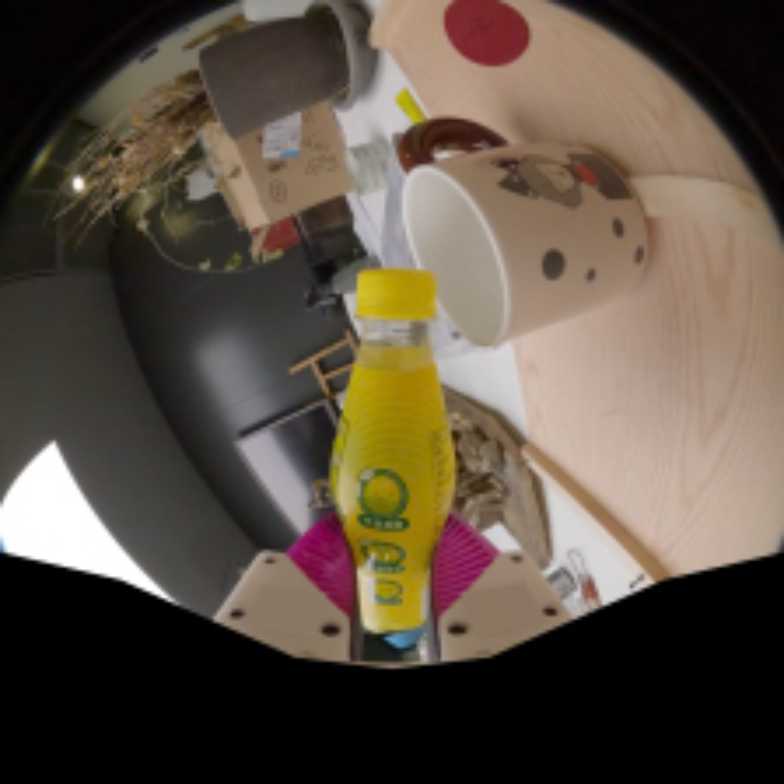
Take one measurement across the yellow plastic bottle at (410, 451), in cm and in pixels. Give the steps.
Real size ≈ 4.5 cm
Endpoints: (334, 451), (453, 451)
Size in the image = 453 - 334 = 119 px
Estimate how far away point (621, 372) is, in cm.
16.7
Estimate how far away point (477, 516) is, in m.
0.493
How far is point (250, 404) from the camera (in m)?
2.341
